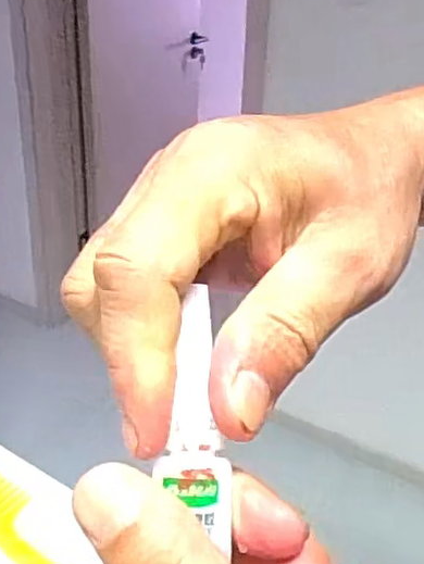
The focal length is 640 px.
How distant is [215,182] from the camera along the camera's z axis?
173 millimetres

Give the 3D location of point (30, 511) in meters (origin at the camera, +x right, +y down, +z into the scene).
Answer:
(-0.184, 0.231, 0.656)

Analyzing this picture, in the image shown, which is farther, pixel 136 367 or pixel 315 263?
pixel 315 263

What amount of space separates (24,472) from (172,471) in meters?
0.585

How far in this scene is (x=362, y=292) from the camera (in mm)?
187

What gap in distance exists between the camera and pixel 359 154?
0.196 meters

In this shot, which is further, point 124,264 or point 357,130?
point 357,130

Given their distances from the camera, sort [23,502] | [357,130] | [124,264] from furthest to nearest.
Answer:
[23,502] > [357,130] > [124,264]

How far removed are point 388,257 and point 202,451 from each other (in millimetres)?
76

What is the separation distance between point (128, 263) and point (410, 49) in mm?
382

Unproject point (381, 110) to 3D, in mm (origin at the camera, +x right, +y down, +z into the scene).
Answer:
(60, -62, 230)

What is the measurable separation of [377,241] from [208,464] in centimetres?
7.8

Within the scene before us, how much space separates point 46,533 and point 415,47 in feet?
1.791

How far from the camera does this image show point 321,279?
18.3 cm

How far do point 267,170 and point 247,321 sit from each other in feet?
0.139

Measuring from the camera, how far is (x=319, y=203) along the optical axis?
18.6cm

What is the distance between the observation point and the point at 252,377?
17.3 cm

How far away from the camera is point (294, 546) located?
0.577ft

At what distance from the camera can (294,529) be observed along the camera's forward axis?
176 mm

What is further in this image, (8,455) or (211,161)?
(8,455)

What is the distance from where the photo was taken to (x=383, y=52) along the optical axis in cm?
46.9

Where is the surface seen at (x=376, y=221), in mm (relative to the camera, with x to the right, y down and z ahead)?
(48, -18, 190)

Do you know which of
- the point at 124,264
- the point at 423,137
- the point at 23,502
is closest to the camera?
the point at 124,264
